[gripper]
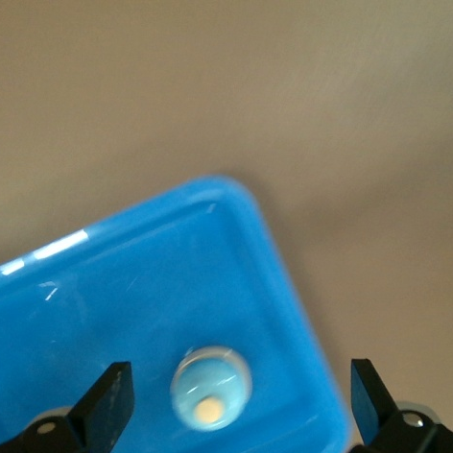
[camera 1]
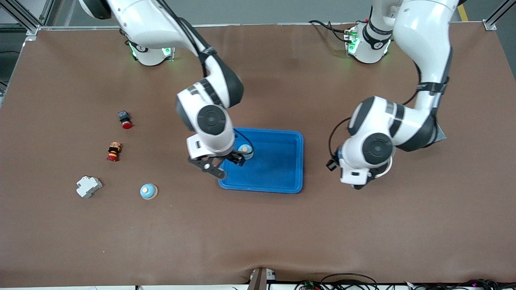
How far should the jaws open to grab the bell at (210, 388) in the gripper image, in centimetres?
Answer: 6.7 cm
